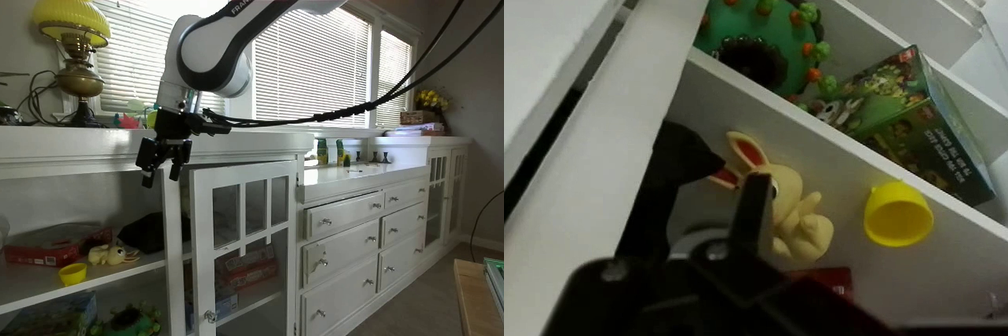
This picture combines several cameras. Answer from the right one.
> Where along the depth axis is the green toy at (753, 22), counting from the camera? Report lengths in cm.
67.2 centimeters
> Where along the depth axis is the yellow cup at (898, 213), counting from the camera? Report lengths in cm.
50.2 centimeters
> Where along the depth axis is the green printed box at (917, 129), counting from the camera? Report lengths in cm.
68.0 centimeters
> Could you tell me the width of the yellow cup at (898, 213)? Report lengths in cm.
6.0 centimeters
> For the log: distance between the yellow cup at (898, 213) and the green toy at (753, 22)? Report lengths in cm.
29.7 centimeters
